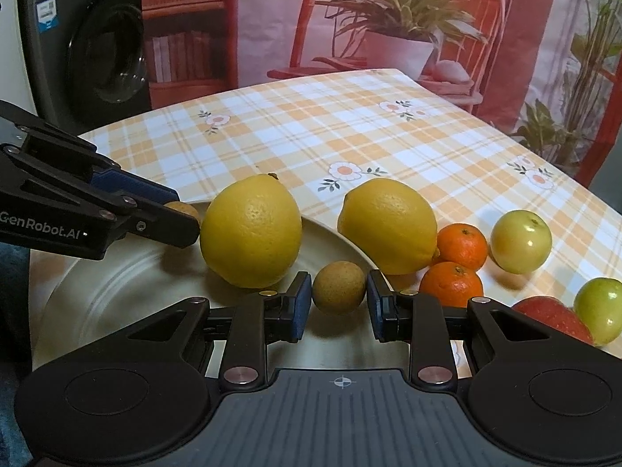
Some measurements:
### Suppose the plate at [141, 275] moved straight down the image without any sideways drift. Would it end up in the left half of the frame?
Yes

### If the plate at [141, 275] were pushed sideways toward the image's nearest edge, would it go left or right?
Left

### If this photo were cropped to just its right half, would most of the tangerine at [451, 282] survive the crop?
Yes

